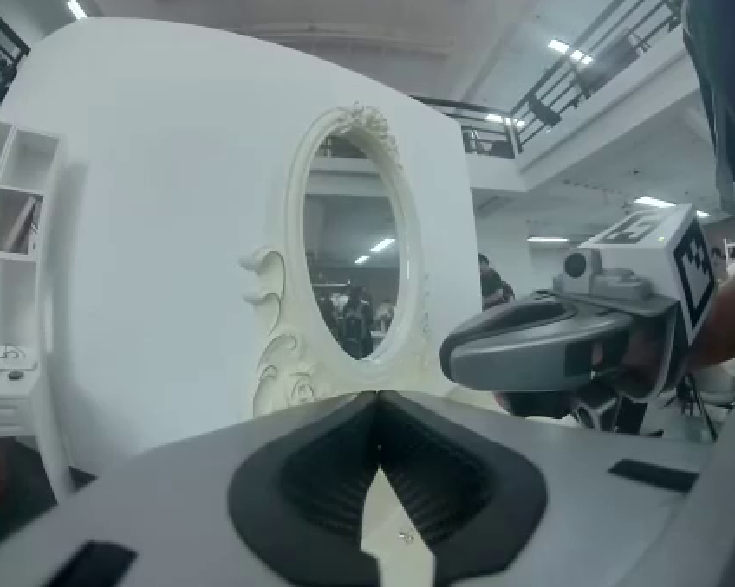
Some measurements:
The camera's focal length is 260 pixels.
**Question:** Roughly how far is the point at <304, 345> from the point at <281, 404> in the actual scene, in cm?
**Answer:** 10.3

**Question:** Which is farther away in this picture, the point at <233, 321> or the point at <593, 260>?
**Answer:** point at <233, 321>

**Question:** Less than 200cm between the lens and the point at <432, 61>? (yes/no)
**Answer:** No

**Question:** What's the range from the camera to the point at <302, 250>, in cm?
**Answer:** 42.9

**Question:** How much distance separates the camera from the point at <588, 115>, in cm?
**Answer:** 187.7

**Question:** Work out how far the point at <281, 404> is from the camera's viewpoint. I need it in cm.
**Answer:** 38.7

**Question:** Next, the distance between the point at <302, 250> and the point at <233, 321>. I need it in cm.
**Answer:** 16.2

